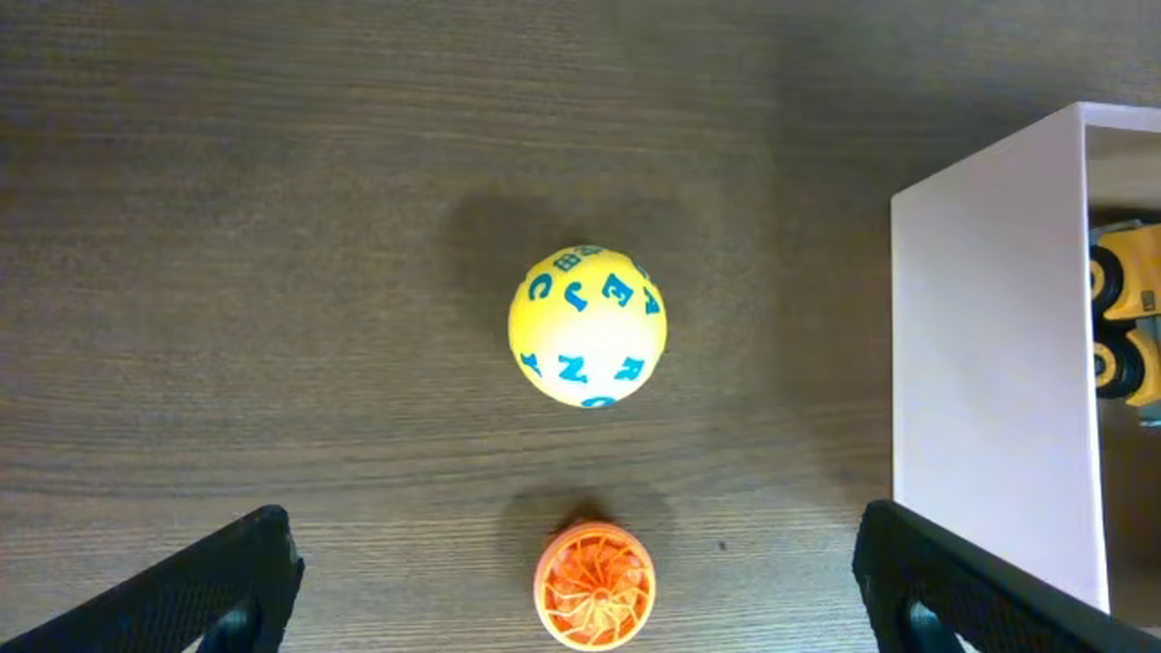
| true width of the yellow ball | 63 mm |
